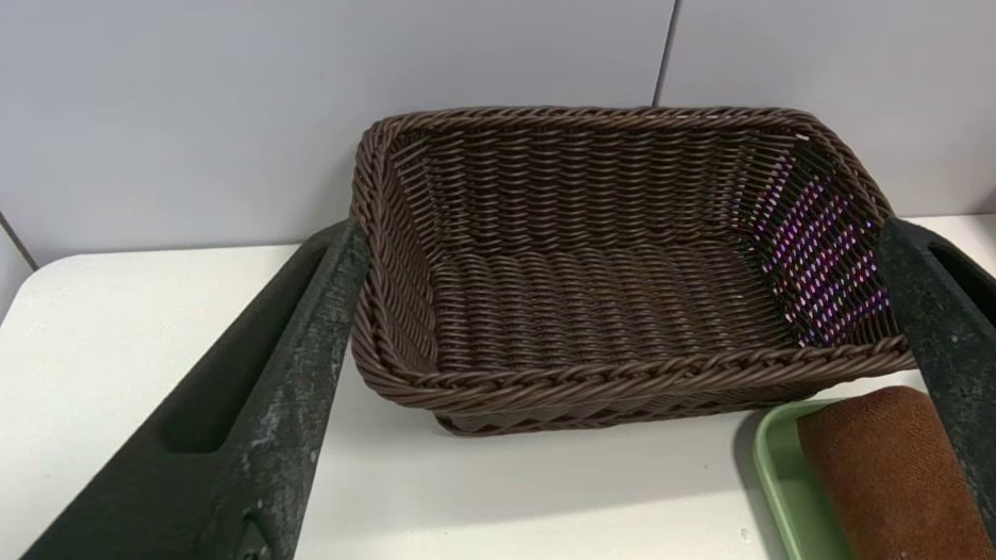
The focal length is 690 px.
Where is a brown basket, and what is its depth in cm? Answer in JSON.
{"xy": [626, 277], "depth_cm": 46.8}
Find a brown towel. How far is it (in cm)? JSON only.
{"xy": [877, 444], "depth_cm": 34.2}
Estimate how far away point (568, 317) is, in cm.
43.7
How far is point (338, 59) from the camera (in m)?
0.38
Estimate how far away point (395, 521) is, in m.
0.35
